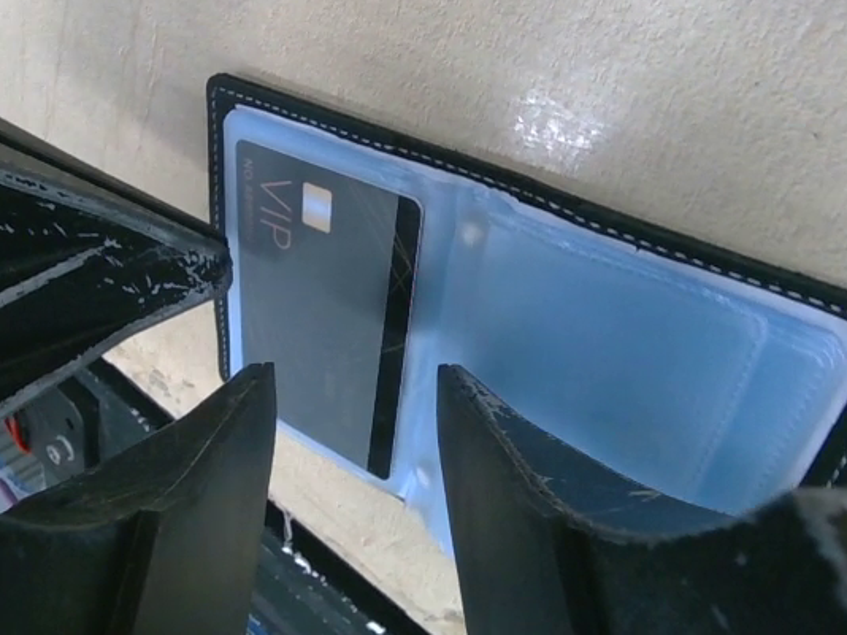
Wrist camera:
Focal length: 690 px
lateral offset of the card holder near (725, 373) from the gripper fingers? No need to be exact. 6cm right
